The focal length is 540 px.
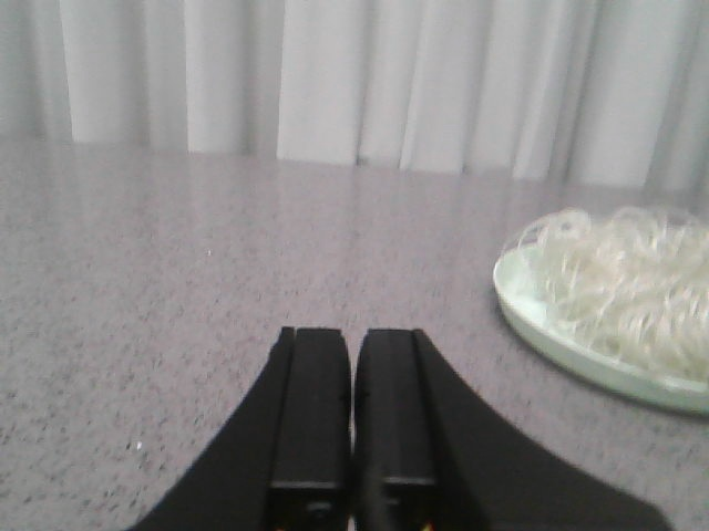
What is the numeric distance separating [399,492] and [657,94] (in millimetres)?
722

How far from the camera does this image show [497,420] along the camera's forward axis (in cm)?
8.0

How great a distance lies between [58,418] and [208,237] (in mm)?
221

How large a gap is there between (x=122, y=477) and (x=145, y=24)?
61.6cm

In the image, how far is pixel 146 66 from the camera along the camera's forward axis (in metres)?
0.698

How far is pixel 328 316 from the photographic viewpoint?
333 millimetres

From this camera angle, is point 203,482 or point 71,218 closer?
point 203,482

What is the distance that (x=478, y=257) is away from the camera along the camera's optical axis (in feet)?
1.449

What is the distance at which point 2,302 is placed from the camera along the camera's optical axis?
321 millimetres

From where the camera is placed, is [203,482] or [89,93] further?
[89,93]

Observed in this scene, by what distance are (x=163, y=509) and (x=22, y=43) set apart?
0.781 metres

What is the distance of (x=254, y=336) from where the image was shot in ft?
1.001

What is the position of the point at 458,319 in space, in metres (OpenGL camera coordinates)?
(0.064, -0.049, -0.341)

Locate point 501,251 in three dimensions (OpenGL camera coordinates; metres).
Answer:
(0.122, -0.009, -0.456)

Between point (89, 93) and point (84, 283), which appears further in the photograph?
point (89, 93)

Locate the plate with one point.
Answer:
[532, 321]

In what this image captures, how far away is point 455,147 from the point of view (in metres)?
0.698

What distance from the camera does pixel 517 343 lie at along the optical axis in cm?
31.9
